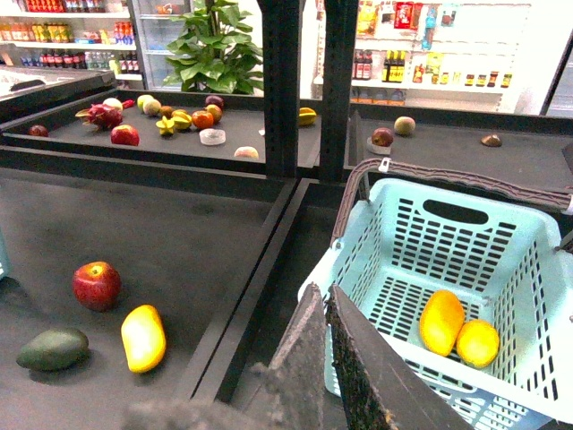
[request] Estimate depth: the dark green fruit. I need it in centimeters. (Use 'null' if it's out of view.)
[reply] 51.5cm
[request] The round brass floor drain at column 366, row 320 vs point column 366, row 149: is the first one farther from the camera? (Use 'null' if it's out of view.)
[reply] null
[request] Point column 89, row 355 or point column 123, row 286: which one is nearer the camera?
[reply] point column 89, row 355
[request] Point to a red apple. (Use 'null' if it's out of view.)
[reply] column 96, row 285
